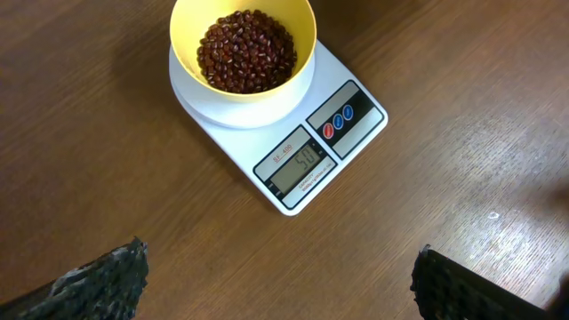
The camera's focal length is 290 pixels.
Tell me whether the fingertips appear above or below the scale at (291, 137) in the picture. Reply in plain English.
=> In the picture, the fingertips are below the scale at (291, 137).
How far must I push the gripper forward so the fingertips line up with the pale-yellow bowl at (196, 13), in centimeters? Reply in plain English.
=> The approach depth from the fingertips to the pale-yellow bowl at (196, 13) is about 22 centimeters.
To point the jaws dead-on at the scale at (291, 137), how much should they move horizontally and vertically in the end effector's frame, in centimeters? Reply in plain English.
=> To center the scale at (291, 137) on the tool axis, the gripper moves 1 centimeter right and 3 centimeters down.
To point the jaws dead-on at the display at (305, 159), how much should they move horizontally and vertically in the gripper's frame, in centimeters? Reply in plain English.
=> The sideways and vertical offset from the gripper's axis to the display at (305, 159) is 2 centimeters right and 5 centimeters down.
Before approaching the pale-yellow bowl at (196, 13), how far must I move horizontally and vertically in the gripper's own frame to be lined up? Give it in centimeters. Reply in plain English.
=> Aligning the claw with the pale-yellow bowl at (196, 13) in the gripper's own frame takes 8 centimeters left and 8 centimeters up.
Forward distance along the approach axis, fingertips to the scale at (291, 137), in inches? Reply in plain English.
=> The forward offset of the scale at (291, 137) from the gripper's fingertips along the gripper's pointing direction is 8 inches.
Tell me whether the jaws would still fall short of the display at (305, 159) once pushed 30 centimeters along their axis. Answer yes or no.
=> No.
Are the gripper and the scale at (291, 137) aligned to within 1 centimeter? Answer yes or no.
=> No.
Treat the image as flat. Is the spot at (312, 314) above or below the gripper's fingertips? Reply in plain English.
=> The spot at (312, 314) appears below the gripper's fingertips in the image.
